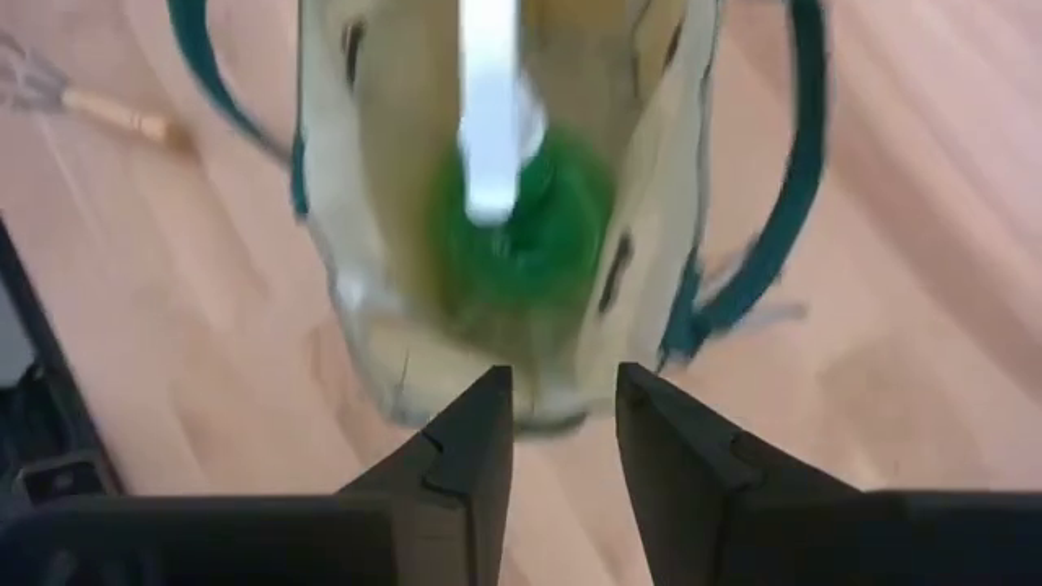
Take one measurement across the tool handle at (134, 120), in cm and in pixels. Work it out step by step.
Actual span ≈ 9.1 cm
Edges: (62, 93), (189, 141)
Span in the image = √((189 − 62)² + (141 − 93)²) = 136 px
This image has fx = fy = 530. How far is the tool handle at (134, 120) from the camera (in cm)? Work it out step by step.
Distance = focal length × actual span / span in the image = 530 × 9.1 / 136 = 35.5 cm
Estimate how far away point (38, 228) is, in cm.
35.3
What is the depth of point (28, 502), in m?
0.28
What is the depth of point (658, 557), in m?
0.08
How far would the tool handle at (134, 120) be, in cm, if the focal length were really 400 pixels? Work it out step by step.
Distance = focal length × actual span / span in the image = 400 × 9.1 / 136 = 26.8 cm
